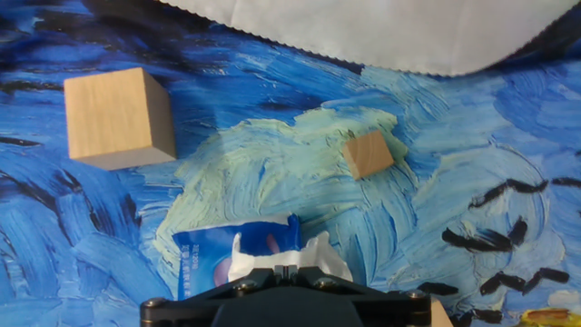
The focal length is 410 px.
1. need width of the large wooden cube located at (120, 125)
7.5cm
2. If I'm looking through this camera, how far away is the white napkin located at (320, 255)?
29.0cm
